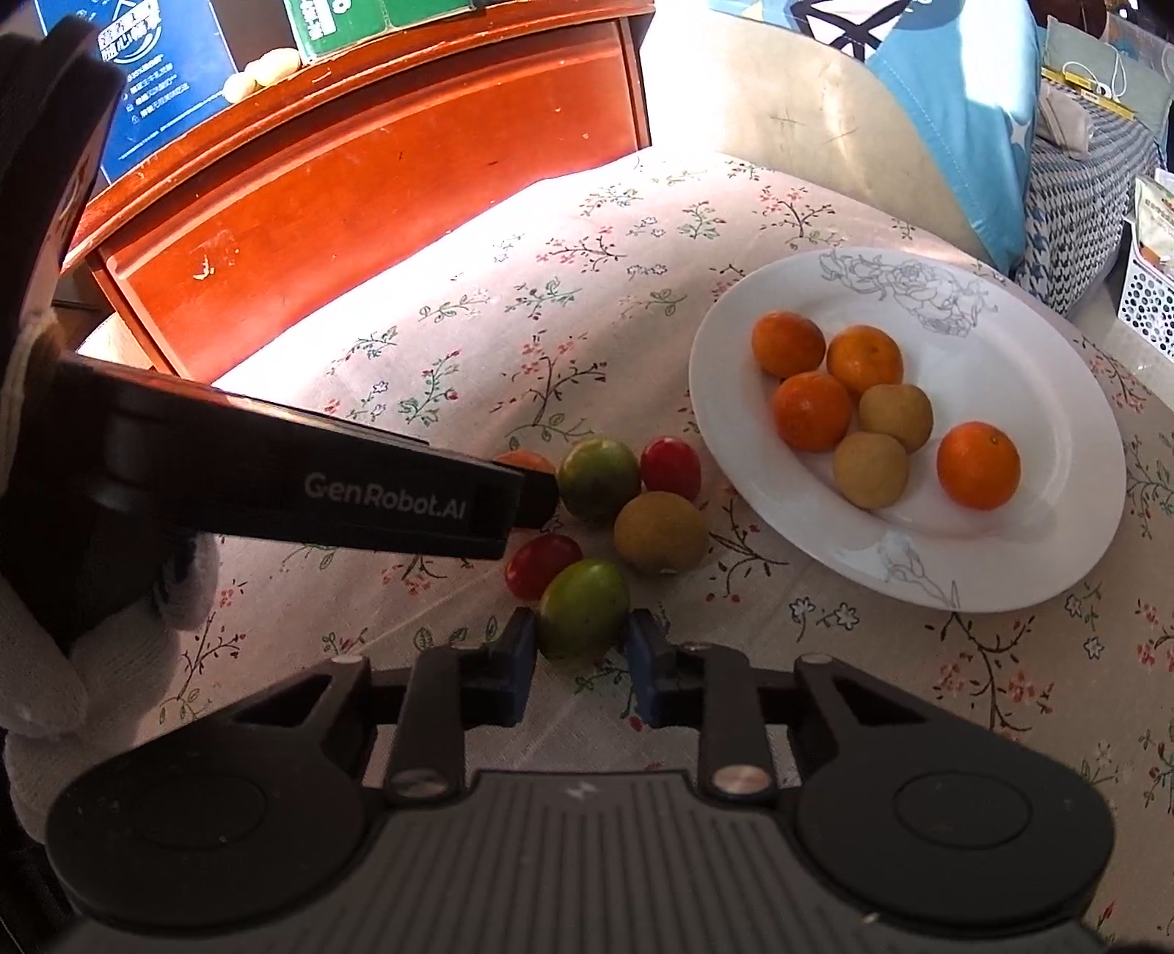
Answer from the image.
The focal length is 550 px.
Input: camera to the red-brown wooden cabinet at (367,184) distance pls
No need to be exact. Say it as you would aloud.
Output: thirty-two centimetres
Input: Estimate how far the white plate at (1028,353) lies from the red-brown wooden cabinet at (367,184) in the physical scene. No need to be exact. Say it as you would aloud.
Output: forty-two centimetres
Input: Now find how far the green-orange fruit at (599,478) is from the yellow-brown fruit at (661,533). No need to be exact. Say it as you would aloud.
Output: three centimetres
